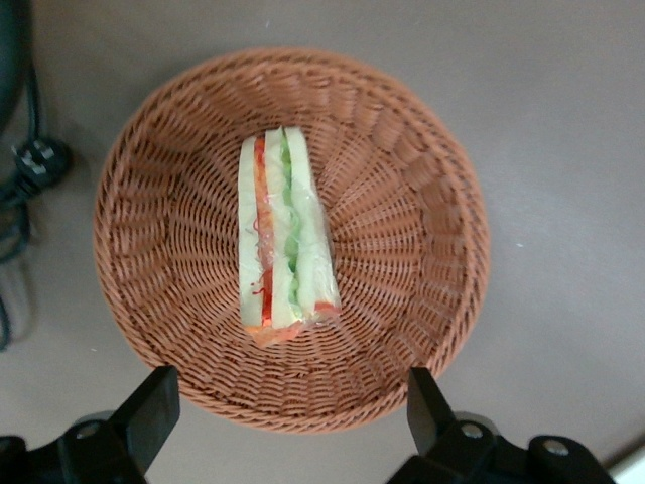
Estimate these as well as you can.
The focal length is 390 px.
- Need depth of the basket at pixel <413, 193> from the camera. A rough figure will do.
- 31 centimeters
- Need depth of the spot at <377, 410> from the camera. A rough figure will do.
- 31 centimeters
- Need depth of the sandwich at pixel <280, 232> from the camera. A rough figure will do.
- 24 centimeters
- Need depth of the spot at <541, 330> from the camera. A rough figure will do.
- 34 centimeters
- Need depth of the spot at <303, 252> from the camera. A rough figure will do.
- 23 centimeters
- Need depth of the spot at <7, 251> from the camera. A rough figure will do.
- 36 centimeters
